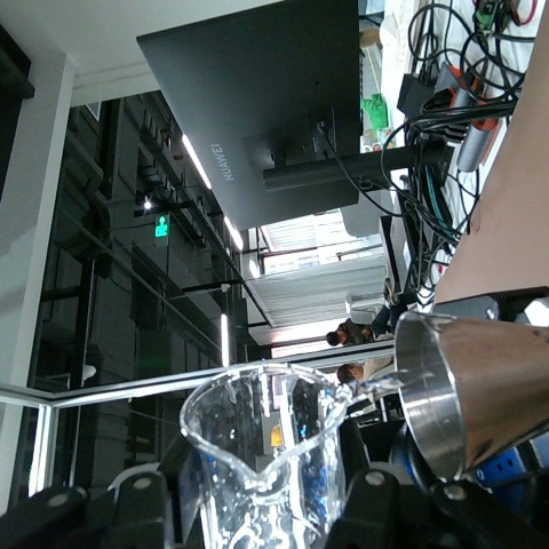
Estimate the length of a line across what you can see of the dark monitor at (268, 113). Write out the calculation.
True span ≈ 31.0 cm
Endpoints: (185, 133), (360, 92)
Span in the image = sqrt((360 - 185)^2 + (133 - 92)^2) = 180 px
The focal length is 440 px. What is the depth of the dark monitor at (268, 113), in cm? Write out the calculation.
Distance from the camera = focal length * true span / span in the image = 440 * 31.0 / 180 = 75.8 cm
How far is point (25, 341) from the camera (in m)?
2.676
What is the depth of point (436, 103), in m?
0.617
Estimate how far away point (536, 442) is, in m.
0.142
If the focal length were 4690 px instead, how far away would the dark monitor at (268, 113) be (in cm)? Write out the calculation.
Distance from the camera = focal length * true span / span in the image = 4690 * 31.0 / 180 = 807.7 cm
